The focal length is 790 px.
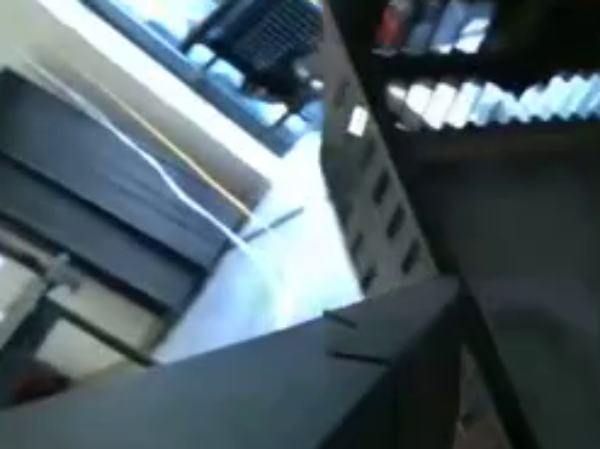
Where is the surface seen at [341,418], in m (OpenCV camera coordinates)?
(0.003, 0.011, 0.047)

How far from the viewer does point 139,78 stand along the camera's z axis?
374.5 cm

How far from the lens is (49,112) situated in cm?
383.4

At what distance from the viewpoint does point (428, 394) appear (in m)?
0.072

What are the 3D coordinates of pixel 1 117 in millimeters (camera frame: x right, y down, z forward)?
(-1285, -481, 3786)

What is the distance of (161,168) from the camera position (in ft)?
12.802

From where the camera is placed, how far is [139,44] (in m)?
3.680

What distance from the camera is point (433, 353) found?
2.89 inches

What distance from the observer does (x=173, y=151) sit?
388.0 centimetres

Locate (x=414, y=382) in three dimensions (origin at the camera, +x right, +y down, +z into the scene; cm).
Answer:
(1.0, 1.3, 6.6)

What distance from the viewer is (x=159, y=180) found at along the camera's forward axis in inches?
153.66

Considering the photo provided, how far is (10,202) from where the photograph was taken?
12.278 ft
